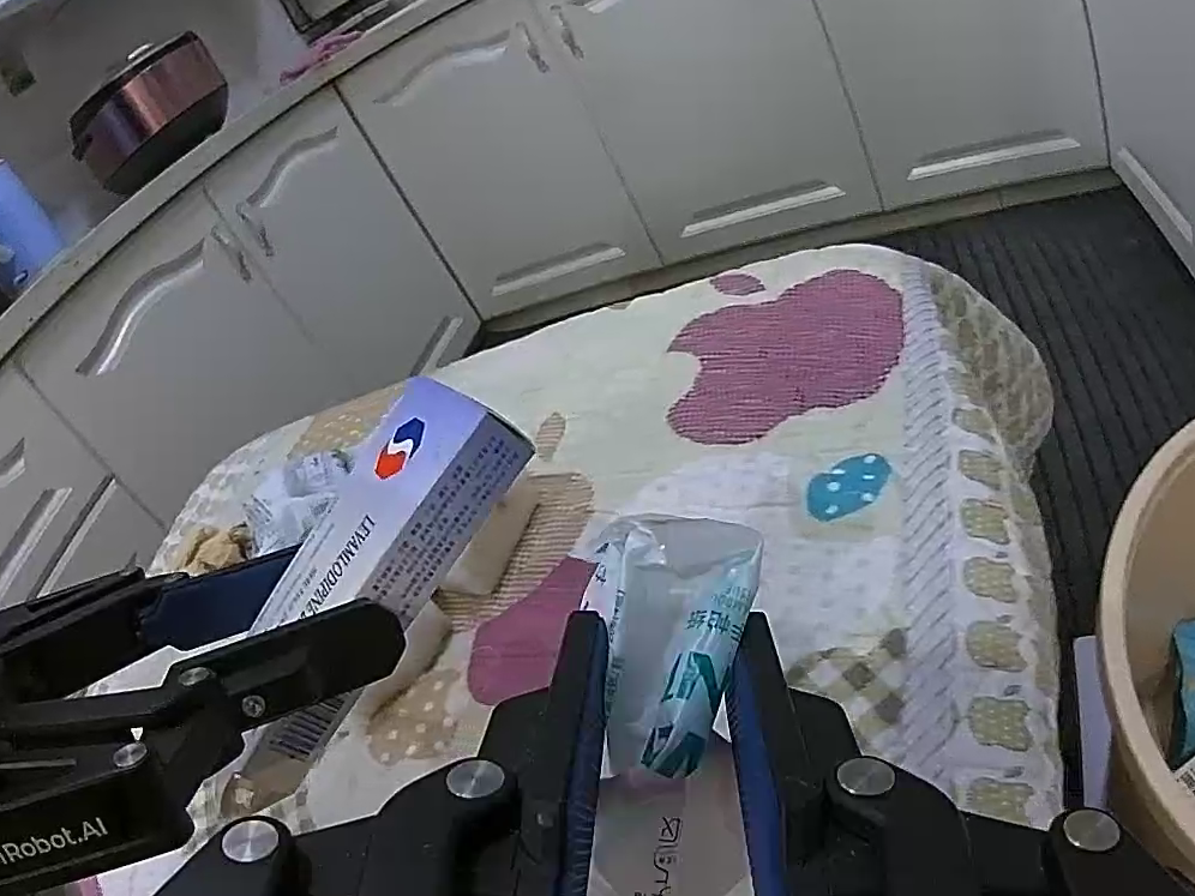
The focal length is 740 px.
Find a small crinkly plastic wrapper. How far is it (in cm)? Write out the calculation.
Location: (674, 585)
Edges: (624, 772), (689, 518)
Apparent size = √((689 − 624)² + (772 − 518)²) = 262 px
True size ≈ 4.4 cm
Distance = focal length × true size / apparent size = 740 × 4.4 / 262 = 12.4 cm
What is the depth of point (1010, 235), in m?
1.182
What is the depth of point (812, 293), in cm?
37.8
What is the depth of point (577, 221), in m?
1.454
